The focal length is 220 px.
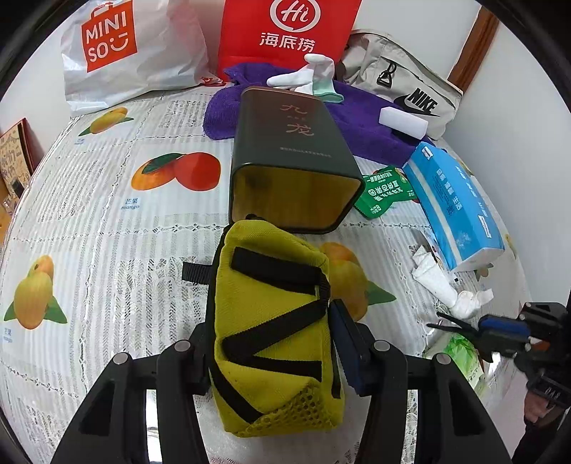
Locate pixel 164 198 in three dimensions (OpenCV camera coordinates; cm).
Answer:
(-9.3, -3.9, 15.3)

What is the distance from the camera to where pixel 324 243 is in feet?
0.543

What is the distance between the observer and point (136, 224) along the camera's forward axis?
13.7 centimetres

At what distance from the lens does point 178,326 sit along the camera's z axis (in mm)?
112

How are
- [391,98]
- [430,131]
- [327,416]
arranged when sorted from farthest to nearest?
[430,131] → [391,98] → [327,416]

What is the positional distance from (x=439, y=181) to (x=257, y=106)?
20.8 centimetres

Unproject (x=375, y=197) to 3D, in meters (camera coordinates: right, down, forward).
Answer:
(0.096, -0.051, 0.204)

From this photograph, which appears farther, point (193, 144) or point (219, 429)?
point (193, 144)

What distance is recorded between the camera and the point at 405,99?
1.065 ft

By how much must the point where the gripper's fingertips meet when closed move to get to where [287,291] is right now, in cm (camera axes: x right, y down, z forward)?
(0.3, -1.3, -2.4)

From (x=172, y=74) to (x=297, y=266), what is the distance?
0.325m

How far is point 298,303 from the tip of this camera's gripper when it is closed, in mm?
27

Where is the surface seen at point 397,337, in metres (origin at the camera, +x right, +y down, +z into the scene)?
(0.086, 0.067, 0.136)

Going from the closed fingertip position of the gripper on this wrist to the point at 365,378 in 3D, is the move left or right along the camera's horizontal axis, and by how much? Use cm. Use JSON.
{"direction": "right", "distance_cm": 3.1}

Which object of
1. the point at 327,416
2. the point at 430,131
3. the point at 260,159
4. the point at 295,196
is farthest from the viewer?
the point at 430,131

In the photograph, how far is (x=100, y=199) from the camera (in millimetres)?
138

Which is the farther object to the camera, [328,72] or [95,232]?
[328,72]

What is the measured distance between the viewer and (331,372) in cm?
9.0

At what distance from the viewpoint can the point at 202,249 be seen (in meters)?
0.141

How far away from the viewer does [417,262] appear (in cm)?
17.8

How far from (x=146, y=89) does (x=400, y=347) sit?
42.5 centimetres

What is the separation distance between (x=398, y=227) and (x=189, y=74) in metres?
0.355

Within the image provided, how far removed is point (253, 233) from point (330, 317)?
0.191 ft

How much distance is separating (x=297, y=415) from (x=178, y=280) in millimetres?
103

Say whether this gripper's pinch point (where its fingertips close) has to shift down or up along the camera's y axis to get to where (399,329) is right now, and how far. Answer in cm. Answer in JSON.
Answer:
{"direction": "down", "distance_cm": 2.7}

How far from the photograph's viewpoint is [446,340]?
142 mm
